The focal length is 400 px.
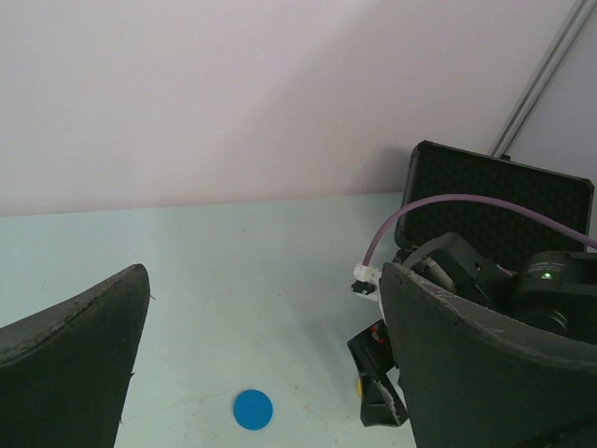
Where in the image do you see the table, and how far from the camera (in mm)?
[264, 275], 682 mm

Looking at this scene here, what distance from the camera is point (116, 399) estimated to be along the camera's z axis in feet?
0.370

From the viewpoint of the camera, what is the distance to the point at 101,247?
0.649m

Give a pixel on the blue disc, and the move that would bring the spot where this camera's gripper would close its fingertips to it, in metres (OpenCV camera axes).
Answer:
(253, 410), offset (-0.045, 0.218, 0.355)

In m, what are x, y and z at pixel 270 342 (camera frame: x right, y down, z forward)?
(-0.043, 0.173, 0.586)

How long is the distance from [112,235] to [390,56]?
583mm

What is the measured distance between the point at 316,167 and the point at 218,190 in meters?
0.208

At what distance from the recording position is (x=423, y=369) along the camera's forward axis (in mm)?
111

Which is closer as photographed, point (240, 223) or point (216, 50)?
point (216, 50)

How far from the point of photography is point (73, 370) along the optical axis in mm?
87

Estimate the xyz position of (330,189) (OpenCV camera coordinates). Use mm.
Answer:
(69, -77, 891)

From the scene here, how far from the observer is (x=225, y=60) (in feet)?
2.044

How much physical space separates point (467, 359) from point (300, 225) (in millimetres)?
715

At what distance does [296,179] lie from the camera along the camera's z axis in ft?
2.750

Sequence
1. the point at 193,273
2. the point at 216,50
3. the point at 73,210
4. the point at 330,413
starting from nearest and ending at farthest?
the point at 330,413, the point at 216,50, the point at 193,273, the point at 73,210

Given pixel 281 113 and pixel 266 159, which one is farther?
pixel 266 159

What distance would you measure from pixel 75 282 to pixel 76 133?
23.7 centimetres

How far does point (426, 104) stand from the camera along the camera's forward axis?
2.700 ft

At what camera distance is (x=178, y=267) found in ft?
2.143
